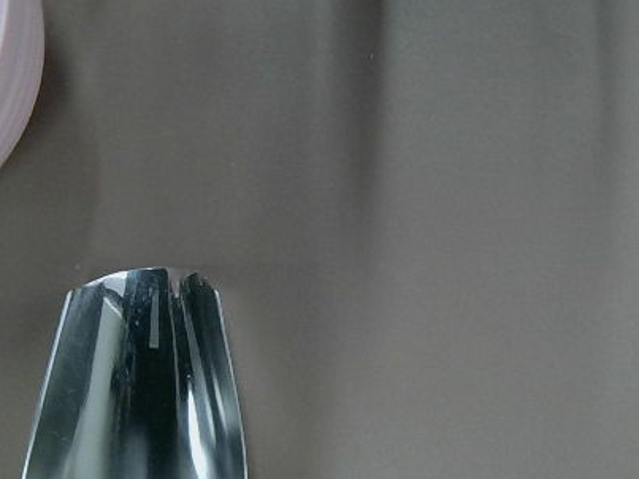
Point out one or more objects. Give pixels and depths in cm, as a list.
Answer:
- scoop (135, 449): 31.9 cm

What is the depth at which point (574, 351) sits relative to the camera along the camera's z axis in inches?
13.10

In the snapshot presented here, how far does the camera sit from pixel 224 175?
357mm

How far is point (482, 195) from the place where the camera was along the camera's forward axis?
34.4 centimetres

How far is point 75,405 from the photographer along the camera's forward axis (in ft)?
1.060

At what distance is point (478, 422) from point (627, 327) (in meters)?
0.082

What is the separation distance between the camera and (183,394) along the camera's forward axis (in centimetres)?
32.7

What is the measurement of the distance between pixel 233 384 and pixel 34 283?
4.38 inches

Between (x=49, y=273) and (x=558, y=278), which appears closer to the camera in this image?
(x=558, y=278)

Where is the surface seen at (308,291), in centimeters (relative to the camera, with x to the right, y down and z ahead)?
(-0.5, 2.5, 34.8)

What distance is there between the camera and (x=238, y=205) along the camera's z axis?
354mm

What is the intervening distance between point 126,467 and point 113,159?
146 mm

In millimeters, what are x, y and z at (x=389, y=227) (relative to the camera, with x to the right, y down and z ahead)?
(33, -6, 347)

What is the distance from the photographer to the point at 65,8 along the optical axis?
0.372m

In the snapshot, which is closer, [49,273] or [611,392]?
[611,392]

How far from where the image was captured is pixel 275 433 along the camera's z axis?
34.3 cm

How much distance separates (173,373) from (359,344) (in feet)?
0.282
